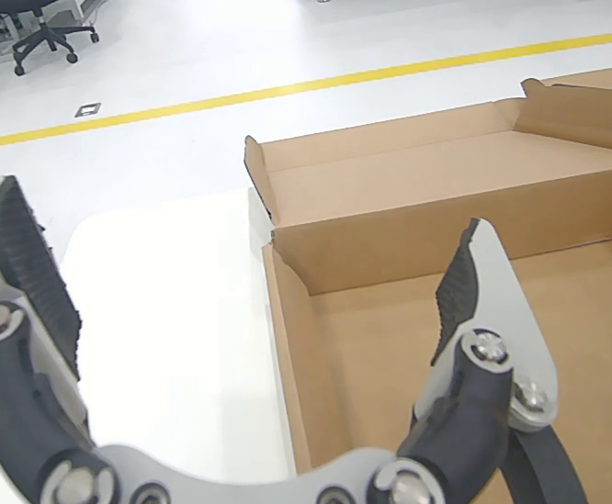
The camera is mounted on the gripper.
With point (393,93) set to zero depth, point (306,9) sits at 0.76 m.
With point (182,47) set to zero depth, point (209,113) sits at -0.57 m.
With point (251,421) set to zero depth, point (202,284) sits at 0.09 m.
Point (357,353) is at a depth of 0.34 m.
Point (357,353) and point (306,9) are 2.85 m apart.
